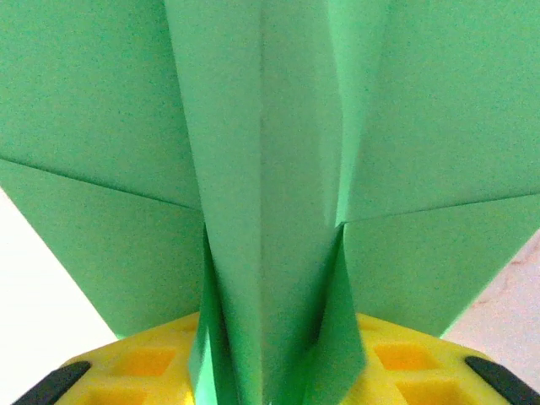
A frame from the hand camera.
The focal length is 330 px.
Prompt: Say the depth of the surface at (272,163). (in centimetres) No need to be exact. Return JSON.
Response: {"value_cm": 7}

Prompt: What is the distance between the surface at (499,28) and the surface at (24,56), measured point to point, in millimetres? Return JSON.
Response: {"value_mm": 106}

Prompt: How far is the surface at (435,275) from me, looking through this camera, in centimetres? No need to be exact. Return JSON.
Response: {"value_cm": 9}

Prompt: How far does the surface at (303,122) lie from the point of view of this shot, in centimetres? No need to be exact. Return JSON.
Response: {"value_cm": 7}

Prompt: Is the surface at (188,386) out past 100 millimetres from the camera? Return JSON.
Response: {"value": false}

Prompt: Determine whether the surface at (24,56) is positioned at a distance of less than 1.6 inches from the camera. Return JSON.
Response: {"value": false}

